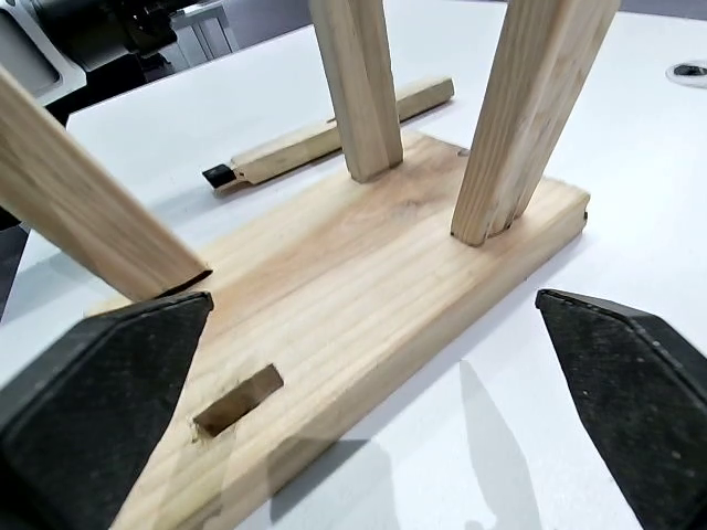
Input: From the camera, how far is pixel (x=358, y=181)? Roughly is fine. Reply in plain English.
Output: The image puts pixel (x=358, y=181) at a depth of 24cm.
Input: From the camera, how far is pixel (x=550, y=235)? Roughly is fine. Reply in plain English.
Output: The image puts pixel (x=550, y=235) at a depth of 17cm.
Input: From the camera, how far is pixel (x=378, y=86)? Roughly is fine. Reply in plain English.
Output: The image puts pixel (x=378, y=86) at a depth of 21cm.
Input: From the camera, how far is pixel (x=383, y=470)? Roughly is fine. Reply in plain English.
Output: The image puts pixel (x=383, y=470) at a depth of 13cm.
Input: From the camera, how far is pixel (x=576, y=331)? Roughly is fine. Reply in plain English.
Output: The image puts pixel (x=576, y=331) at a depth of 8cm.
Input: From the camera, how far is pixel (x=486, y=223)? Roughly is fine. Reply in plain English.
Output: The image puts pixel (x=486, y=223) at a depth of 16cm.
